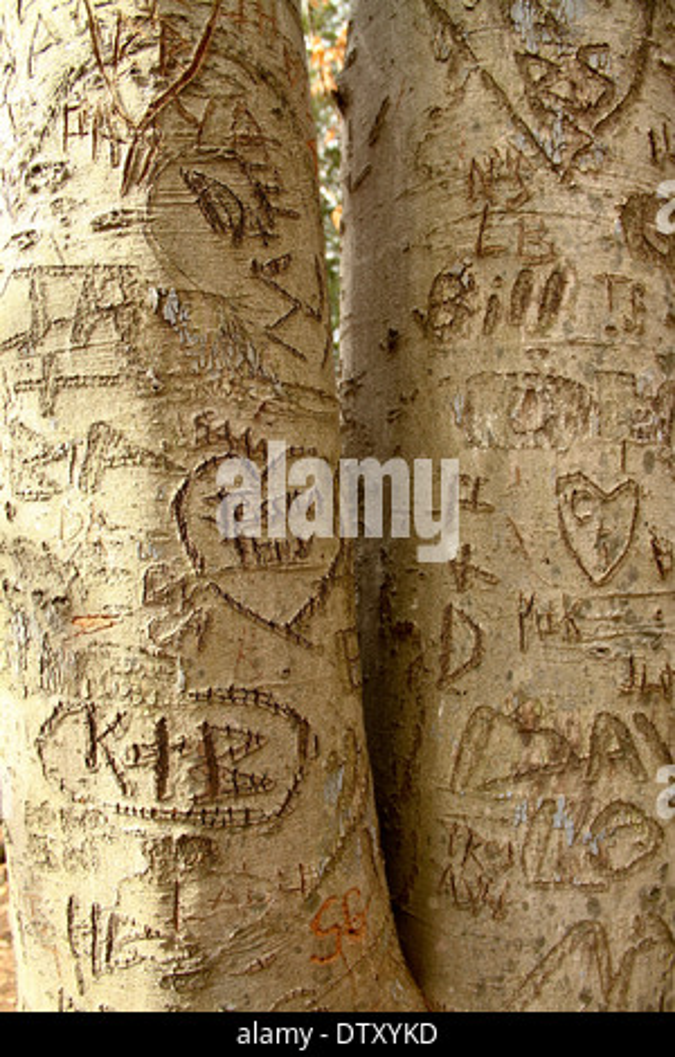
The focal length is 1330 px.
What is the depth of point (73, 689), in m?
1.105
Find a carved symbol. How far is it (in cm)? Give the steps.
Pixel: (181, 759)
Endpoints: (39, 754), (307, 761)
Size in pixels = √((307 - 39)² + (761 - 754)²) = 268 px
Actual size ≈ 22.0 cm
Distance = focal length · actual size / size in pixels = 1330 · 22.0 / 268 = 109.2 cm
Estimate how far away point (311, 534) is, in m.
1.144
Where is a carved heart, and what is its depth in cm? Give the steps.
Pixel: (250, 558)
Endpoints: (187, 477), (307, 612)
Size in pixels = √((307 - 187)² + (612 - 477)²) = 181 px
Actual size ≈ 15.0 cm
Distance = focal length · actual size / size in pixels = 1330 · 15.0 / 181 = 110.2 cm
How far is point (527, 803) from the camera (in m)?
1.205
